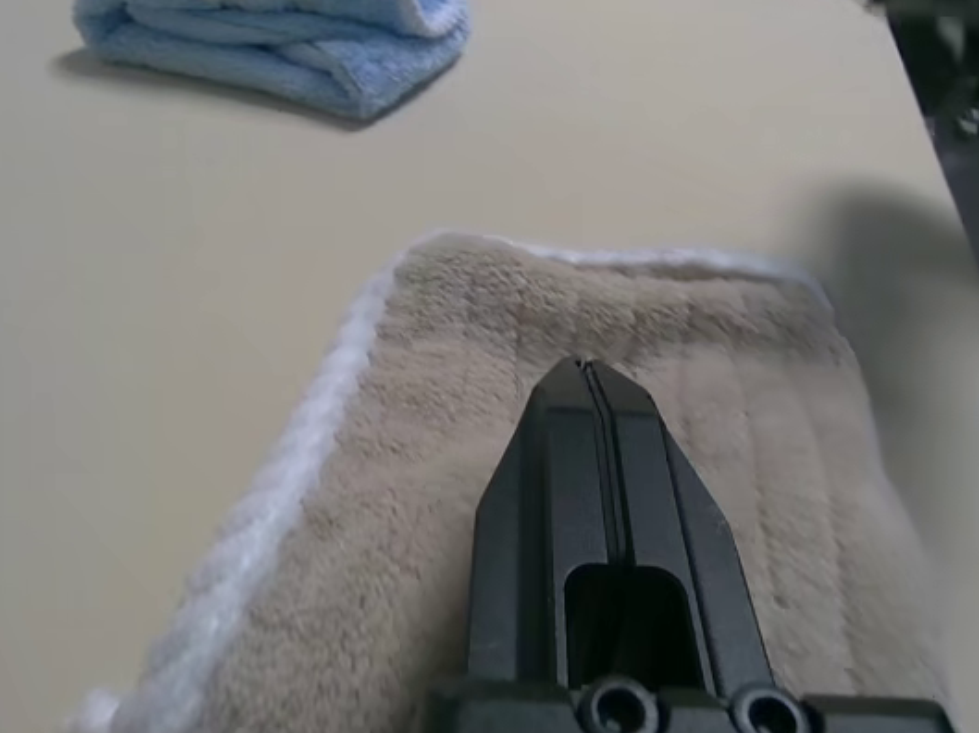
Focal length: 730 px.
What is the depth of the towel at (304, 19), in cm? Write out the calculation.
Physical span ~ 16.5 cm
Endpoints: (78, 28), (465, 13)
Span in the image = sqrt((465 - 78)**2 + (28 - 13)**2) = 387 px
Depth = focal length * physical span / span in the image = 730 * 16.5 / 387 = 31.1 cm
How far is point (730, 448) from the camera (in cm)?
19.1
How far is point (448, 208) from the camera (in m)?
0.28
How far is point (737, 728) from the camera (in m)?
0.07
